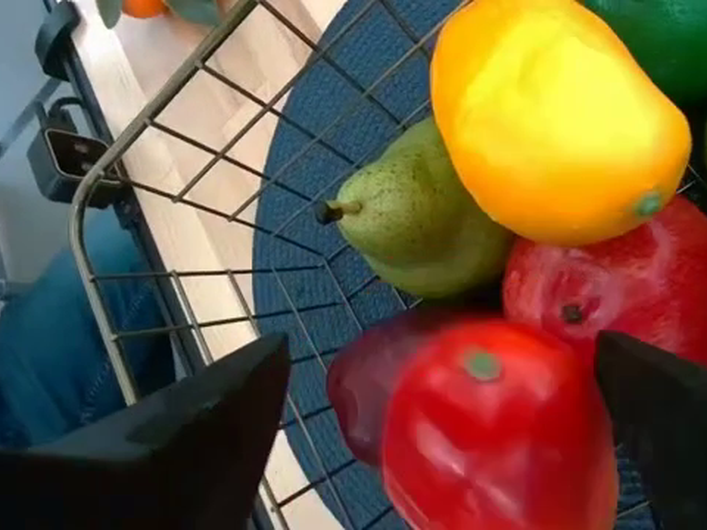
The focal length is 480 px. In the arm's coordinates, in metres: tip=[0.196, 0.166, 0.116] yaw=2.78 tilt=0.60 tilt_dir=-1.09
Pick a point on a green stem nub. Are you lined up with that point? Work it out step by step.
Green stem nub: pixel (483, 365)
Going straight down, the gripper lands at: (469, 338)
Gap right in the picture ≈ 0.006 m
Gap up in the picture ≈ -0.006 m
Picture right, in the arm's axes = (cos(yaw), sin(yaw)) = (cos(2.78), sin(2.78)) = (-0.935, 0.354)
Picture up, in the arm's axes = (-sin(yaw), cos(yaw)) = (-0.354, -0.935)
Move = gap right · picture right + gap up · picture up = 0.006 · (-0.935, 0.354) + (-0.006) · (-0.354, -0.935) = (-0.003, 0.008) m
Target = tip + move = (0.196, 0.166) + (-0.003, 0.008) = (0.193, 0.174) m
Distance to move = √((-0.003)² + 0.008²) = 0.009 m
Lined up (within 0.02 m)? 0.009 < 0.02, so yes
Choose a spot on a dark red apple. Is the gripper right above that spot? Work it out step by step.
Dark red apple: pixel (644, 284)
Going straight down, the gripper lands at: (469, 338)
Gap right in the picture ≈ 0.042 m
Gap up in the picture ≈ 0.014 m
Picture right, in the arm's axes = (cos(yaw), sin(yaw)) = (cos(2.78), sin(2.78)) = (-0.935, 0.354)
Picture up, in the arm's axes = (-sin(yaw), cos(yaw)) = (-0.354, -0.935)
Move = gap right · picture right + gap up · picture up = 0.042 · (-0.935, 0.354) + 0.014 · (-0.354, -0.935) = (-0.044, 0.002) m
Target = tip + move = (0.196, 0.166) + (-0.044, 0.002) = (0.152, 0.168) m
Distance to move = √((-0.044)² + 0.002²) = 0.044 m
Lined up (within 0.02 m)? 0.044 ≥ 0.02, so no
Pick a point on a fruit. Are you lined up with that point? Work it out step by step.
Fruit: pixel (567, 134)
Going straight down, the gripper lands at: (469, 338)
Gap right in the picture ≈ 0.026 m
Gap up in the picture ≈ 0.049 m
Picture right, in the arm's axes = (cos(yaw), sin(yaw)) = (cos(2.78), sin(2.78)) = (-0.935, 0.354)
Picture up, in the arm's axes = (-sin(yaw), cos(yaw)) = (-0.354, -0.935)
Move = gap right · picture right + gap up · picture up = 0.026 · (-0.935, 0.354) + 0.049 · (-0.354, -0.935) = (-0.042, -0.037) m
Target = tip + move = (0.196, 0.166) + (-0.042, -0.037) = (0.154, 0.129) m
Distance to move = √((-0.042)² + (-0.037)²) = 0.056 m
Lined up (within 0.02 m)? 0.056 ≥ 0.02, so no
